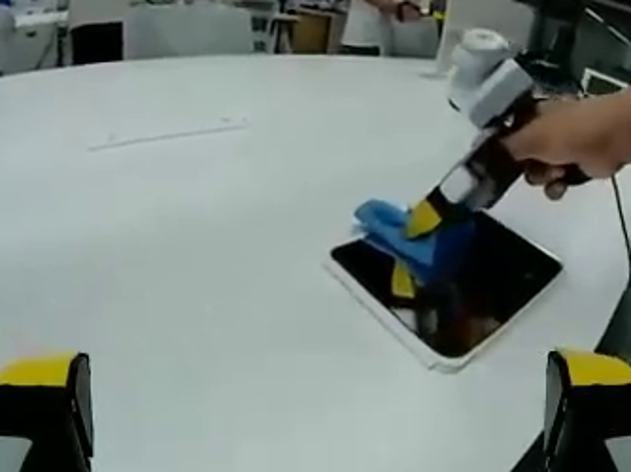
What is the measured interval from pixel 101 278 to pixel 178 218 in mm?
119

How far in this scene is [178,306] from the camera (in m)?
0.310

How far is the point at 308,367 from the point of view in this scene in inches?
11.02

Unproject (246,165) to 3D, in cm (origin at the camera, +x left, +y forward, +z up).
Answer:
(9.5, 54.2, 9.7)

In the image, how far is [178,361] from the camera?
0.266 meters

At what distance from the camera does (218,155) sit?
55.9cm

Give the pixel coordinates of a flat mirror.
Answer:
[460, 291]

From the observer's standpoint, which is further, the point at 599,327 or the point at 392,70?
the point at 392,70

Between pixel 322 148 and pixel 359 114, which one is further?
pixel 359 114

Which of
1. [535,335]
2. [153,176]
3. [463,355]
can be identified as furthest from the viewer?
[153,176]

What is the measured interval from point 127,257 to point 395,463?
0.287 m

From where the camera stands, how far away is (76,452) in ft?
0.224

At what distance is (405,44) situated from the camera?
5.732 ft

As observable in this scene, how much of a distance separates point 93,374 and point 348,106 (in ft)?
2.500

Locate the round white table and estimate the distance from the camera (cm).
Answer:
(165, 278), 33.4 cm

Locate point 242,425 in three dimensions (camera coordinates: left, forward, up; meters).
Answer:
(0.046, 0.233, -0.122)

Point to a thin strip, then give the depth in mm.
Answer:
(165, 136), 597 mm

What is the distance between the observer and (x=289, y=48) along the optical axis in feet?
14.148

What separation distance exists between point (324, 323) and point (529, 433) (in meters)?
0.185

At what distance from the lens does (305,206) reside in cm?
46.5

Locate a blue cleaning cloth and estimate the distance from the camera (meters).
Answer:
(393,227), 0.393 meters
